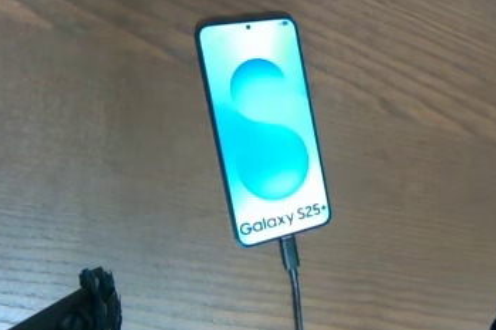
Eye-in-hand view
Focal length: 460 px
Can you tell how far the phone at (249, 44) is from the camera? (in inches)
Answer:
Close to 12.8 in.
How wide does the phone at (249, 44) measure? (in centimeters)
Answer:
7.5 cm or so.
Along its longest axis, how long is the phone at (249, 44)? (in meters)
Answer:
close to 0.159 m
